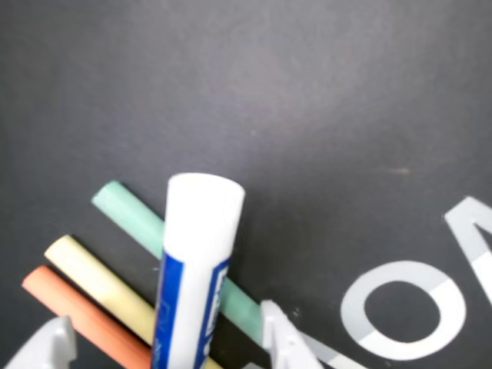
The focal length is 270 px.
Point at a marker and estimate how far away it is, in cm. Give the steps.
Location: (197, 247)
Edge pixels: (161, 269), (225, 275)
Apparent span = sqrt((225 - 161)^2 + (275 - 269)^2) = 64 px
Physical span ≈ 1.6 cm
Depth = focal length * physical span / apparent span = 270 * 1.6 / 64 = 6.8 cm
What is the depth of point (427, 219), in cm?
8.0
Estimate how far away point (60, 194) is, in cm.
9.3
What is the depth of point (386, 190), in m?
0.080
